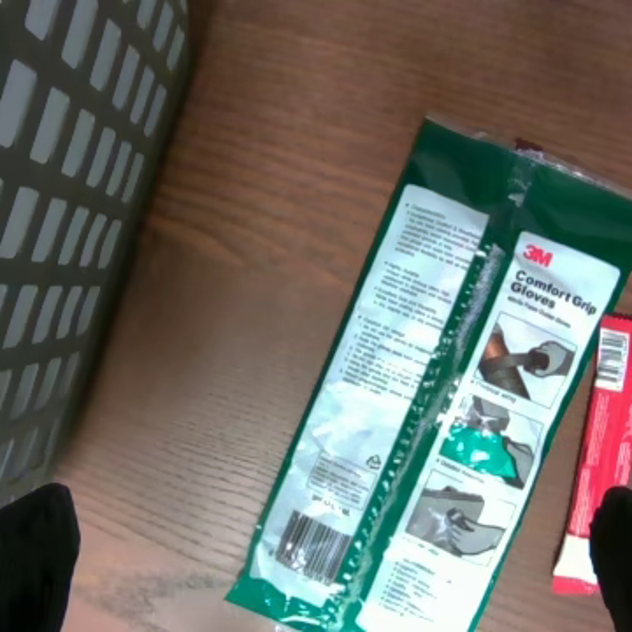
Q1. Would you say the green packet at pixel (509, 237) is less than 10 centimetres from the gripper's fingertips? Yes or no?
A1. no

